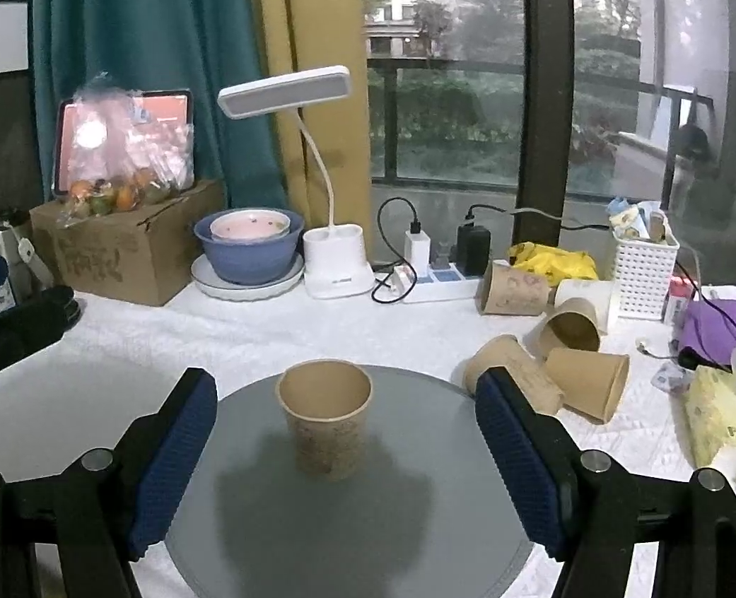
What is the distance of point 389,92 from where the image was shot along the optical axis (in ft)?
2.669

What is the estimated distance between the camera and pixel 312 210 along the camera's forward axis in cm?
69.3

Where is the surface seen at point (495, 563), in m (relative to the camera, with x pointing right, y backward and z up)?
(0.093, -0.267, -0.193)

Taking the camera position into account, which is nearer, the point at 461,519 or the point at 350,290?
the point at 461,519

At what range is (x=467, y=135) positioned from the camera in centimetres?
83.8

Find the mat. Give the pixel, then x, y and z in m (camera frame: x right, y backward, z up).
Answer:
(351, 558), at (-0.009, -0.274, -0.186)

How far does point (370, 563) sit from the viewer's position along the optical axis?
0.886ft

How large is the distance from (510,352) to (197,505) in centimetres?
30.5

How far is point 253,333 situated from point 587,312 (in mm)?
403

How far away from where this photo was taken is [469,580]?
256 mm

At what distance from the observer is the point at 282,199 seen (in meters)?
0.701

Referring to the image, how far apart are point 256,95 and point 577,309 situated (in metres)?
0.435

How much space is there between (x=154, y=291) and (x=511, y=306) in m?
0.486

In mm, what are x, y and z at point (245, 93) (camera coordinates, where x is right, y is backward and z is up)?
(-133, -427, 223)

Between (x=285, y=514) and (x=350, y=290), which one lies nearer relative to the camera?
(x=285, y=514)

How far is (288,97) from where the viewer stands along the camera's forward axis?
1.453ft

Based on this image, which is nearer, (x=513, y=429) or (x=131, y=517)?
(x=131, y=517)

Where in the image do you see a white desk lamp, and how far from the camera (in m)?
(333,232), 0.672 m

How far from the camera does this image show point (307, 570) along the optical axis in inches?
10.37
